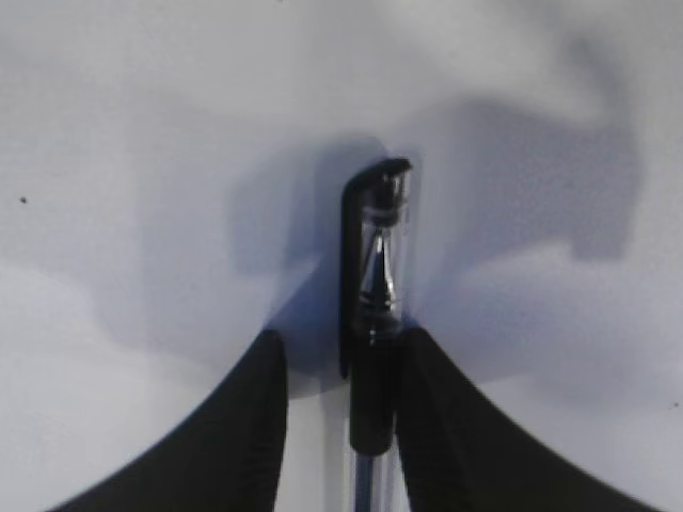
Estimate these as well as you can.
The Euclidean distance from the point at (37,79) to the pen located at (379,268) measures 0.07 m.
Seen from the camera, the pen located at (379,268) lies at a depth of 0.10 m.
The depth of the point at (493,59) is 0.09 m.
